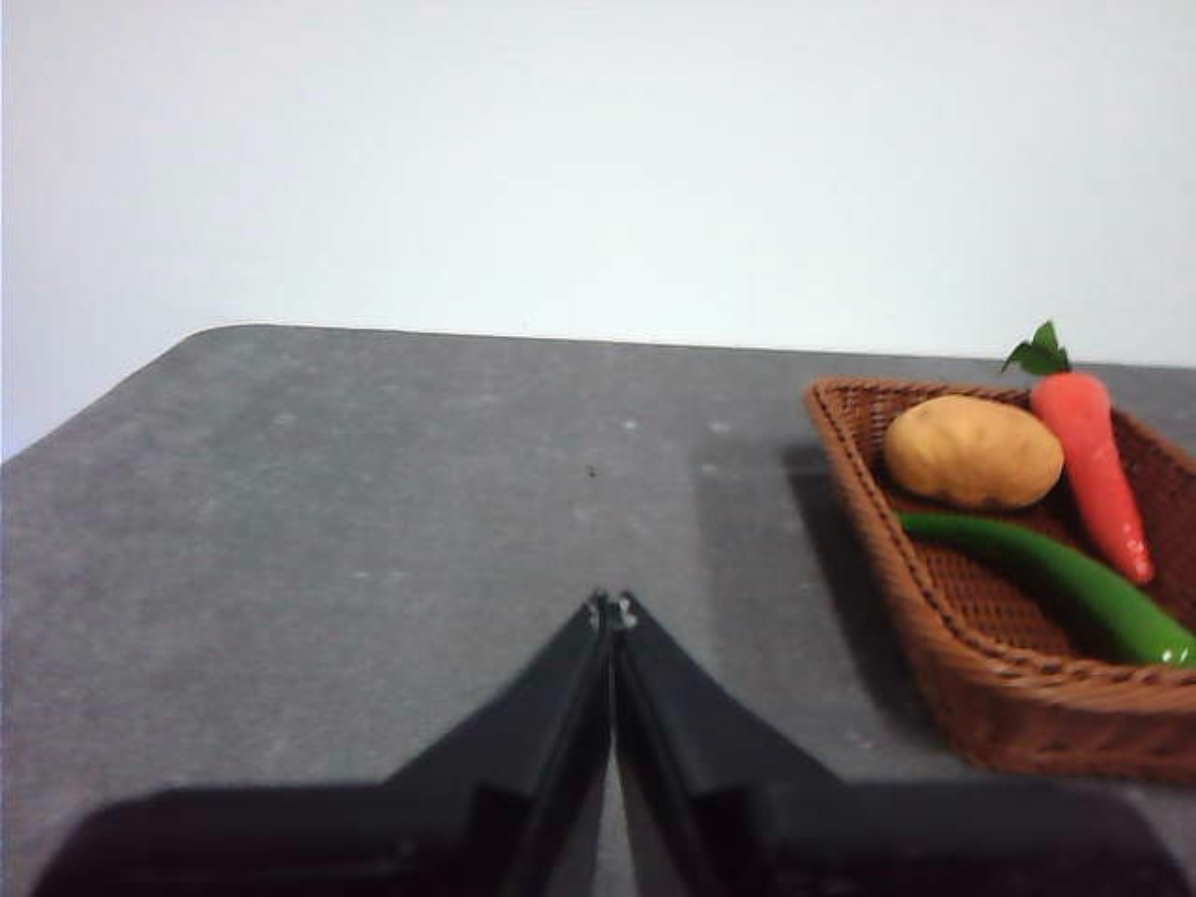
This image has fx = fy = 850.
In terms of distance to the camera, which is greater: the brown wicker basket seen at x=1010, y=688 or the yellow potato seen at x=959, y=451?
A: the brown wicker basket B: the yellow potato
B
